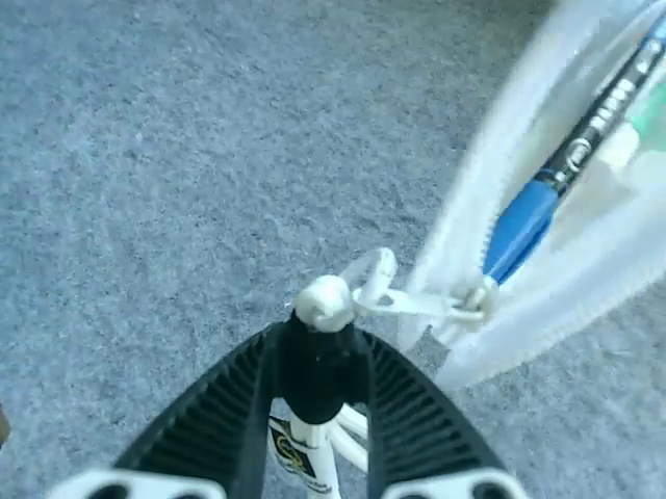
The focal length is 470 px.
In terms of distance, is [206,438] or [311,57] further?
[311,57]

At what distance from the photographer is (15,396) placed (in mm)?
199

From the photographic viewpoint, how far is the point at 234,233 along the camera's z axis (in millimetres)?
253

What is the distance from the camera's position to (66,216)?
0.809 ft

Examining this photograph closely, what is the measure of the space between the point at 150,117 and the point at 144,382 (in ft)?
0.537

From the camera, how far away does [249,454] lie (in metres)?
0.087

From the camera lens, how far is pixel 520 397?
0.734 ft

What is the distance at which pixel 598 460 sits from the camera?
212 mm

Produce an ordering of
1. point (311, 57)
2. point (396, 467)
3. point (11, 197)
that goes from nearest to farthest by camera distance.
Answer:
point (396, 467) → point (11, 197) → point (311, 57)

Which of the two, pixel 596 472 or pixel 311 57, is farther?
pixel 311 57

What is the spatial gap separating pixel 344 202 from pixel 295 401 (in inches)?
6.78

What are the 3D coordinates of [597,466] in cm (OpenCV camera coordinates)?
(11.3, 9.7, 21.1)

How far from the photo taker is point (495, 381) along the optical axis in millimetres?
226

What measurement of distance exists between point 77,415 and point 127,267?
7.2 centimetres

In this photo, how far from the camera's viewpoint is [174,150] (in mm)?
278

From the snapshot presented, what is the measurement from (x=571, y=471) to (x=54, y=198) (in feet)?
0.946

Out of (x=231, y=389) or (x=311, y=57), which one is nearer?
(x=231, y=389)

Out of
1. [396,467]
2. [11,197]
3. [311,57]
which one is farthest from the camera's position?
[311,57]

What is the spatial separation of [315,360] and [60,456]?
0.487 ft

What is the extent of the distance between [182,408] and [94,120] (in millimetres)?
251

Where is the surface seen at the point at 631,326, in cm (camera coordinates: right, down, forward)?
(15.1, 4.1, 24.9)

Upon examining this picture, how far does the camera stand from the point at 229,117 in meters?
0.296

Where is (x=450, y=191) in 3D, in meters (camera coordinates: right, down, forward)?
(0.063, -0.035, 0.285)
